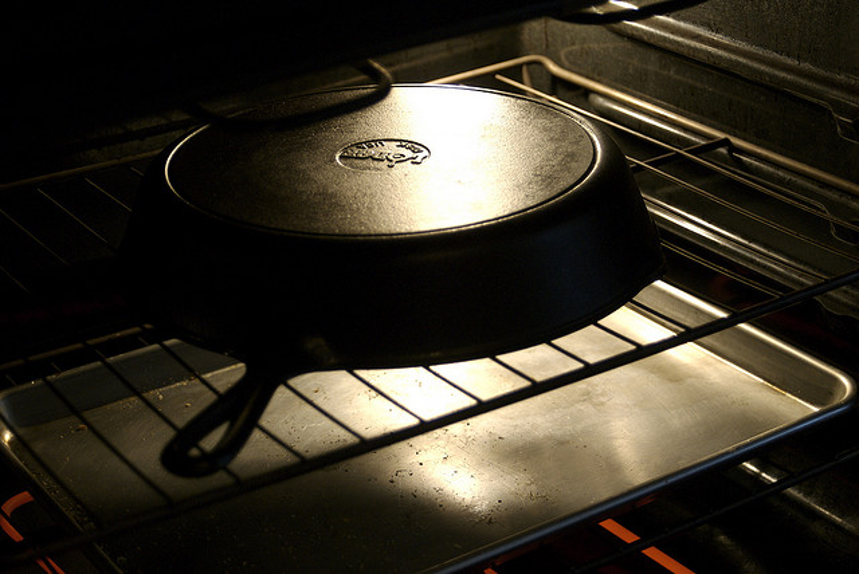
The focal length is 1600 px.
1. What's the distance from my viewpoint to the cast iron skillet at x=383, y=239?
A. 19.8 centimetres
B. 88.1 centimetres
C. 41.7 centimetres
B
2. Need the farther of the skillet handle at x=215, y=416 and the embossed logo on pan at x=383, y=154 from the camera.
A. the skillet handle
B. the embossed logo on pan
B
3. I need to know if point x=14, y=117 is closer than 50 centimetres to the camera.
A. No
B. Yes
A
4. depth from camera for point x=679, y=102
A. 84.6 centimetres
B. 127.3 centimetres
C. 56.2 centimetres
B
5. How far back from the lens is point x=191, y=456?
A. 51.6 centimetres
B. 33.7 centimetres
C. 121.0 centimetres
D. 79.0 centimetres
D
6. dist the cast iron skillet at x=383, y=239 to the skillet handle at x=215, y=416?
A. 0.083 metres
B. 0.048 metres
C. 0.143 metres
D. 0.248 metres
C
